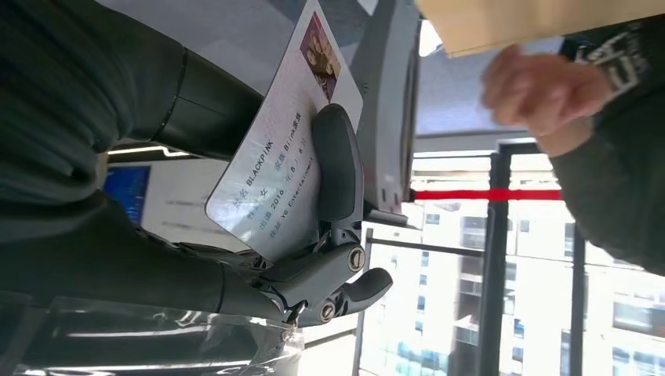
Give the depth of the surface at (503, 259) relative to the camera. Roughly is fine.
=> 281 cm
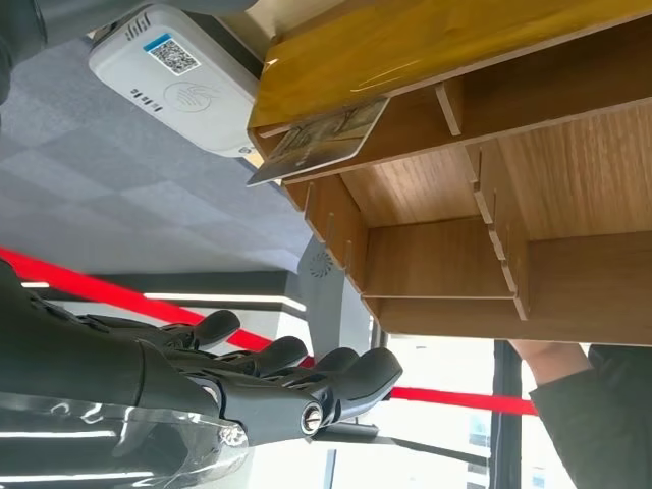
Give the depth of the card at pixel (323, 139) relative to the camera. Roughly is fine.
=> 18 cm
